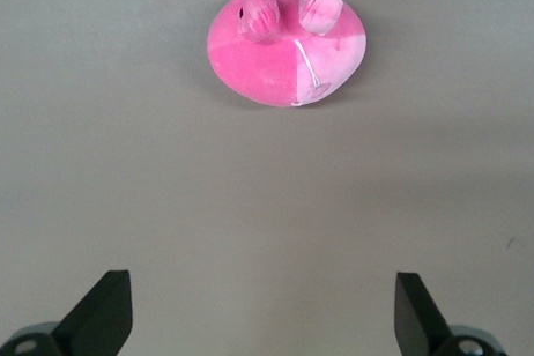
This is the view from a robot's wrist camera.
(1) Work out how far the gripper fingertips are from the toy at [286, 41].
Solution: ~34.7 centimeters
